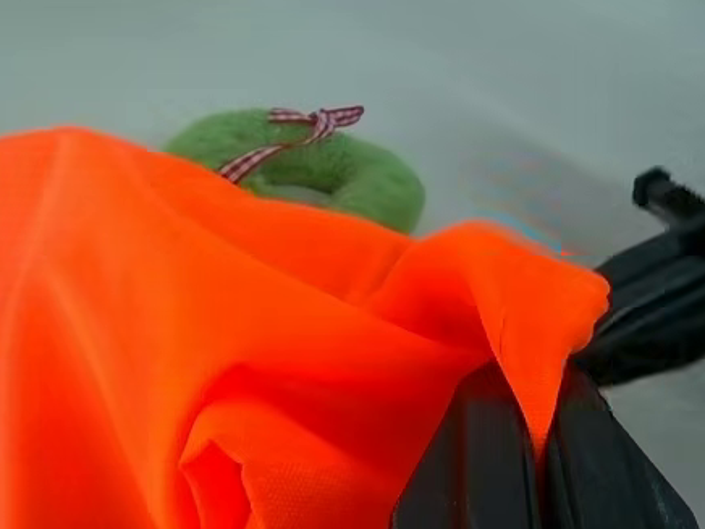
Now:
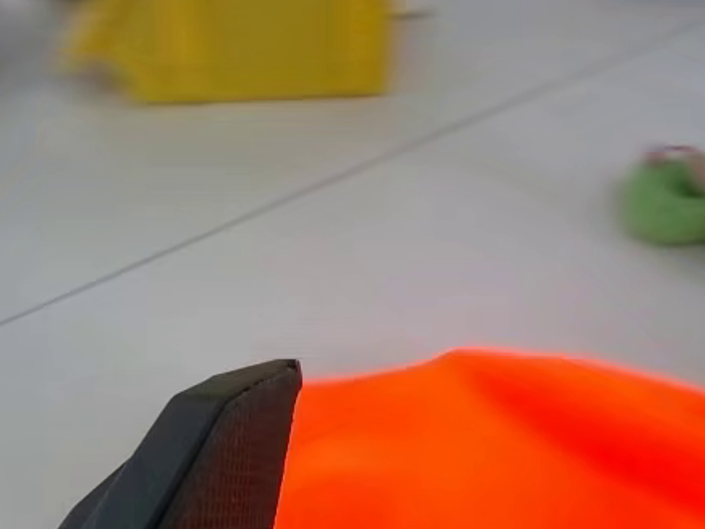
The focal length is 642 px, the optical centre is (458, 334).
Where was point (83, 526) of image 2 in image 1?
on the gripper
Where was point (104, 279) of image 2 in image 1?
out of view
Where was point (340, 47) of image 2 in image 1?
out of view
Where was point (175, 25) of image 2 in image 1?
out of view
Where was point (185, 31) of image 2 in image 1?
out of view
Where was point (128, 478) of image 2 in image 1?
on the gripper
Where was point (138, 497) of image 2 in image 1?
on the gripper
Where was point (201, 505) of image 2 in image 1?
on the gripper
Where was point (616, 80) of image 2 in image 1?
out of view
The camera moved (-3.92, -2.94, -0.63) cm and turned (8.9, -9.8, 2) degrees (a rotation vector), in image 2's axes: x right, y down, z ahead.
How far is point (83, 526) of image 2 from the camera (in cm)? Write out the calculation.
Same point in image 1: it moves with the camera, so can't triangulate
Depth ~ 6.0 cm
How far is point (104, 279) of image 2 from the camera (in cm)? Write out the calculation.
Same point in image 1: out of view, so can't triangulate
Depth ~ 24.1 cm
